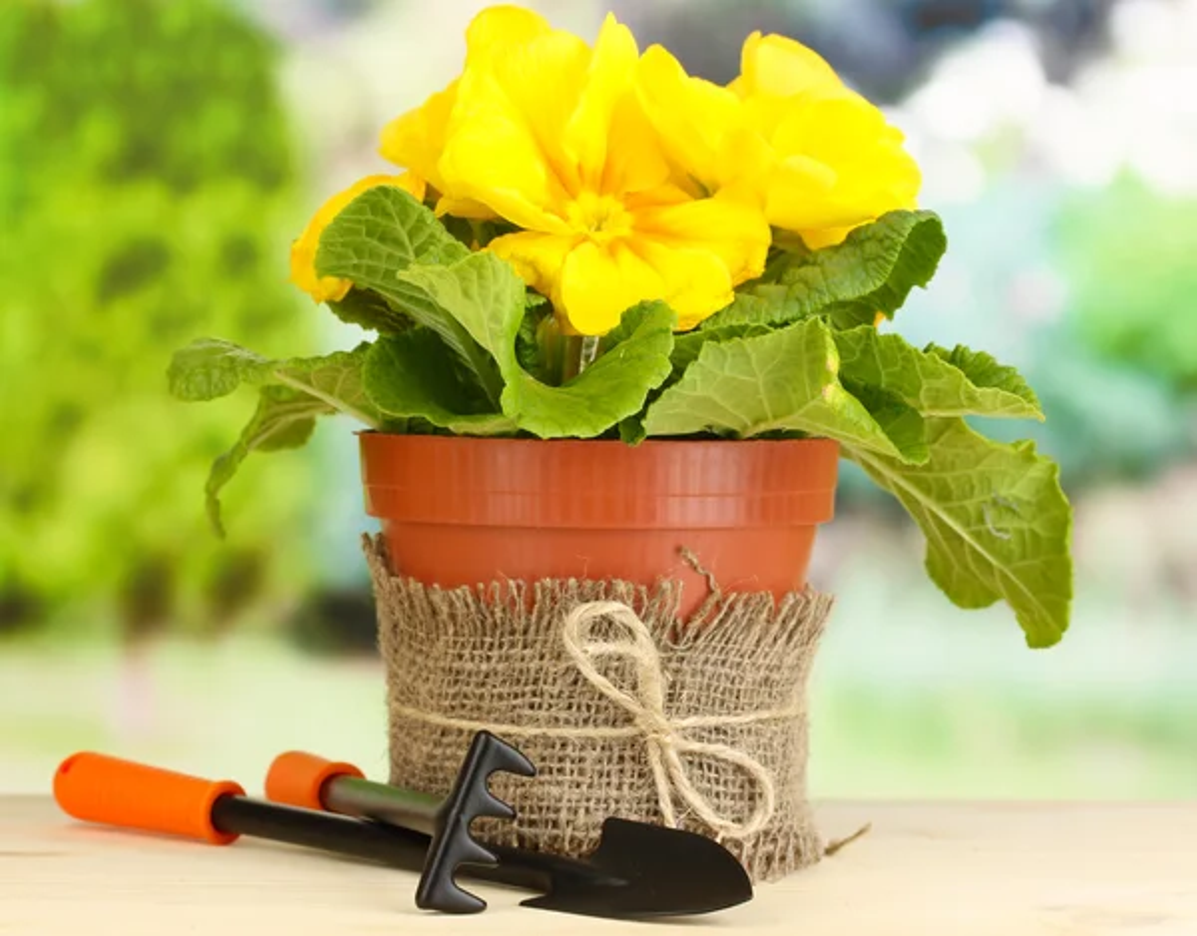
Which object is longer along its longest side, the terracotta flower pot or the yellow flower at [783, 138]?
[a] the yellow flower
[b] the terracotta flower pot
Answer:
b
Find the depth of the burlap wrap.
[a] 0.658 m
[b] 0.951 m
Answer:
a
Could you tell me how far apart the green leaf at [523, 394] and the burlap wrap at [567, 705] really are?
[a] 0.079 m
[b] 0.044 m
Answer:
a
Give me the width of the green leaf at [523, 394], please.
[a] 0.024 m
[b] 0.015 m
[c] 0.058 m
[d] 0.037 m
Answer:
d
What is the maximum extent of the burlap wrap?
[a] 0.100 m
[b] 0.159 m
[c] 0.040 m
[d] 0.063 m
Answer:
a
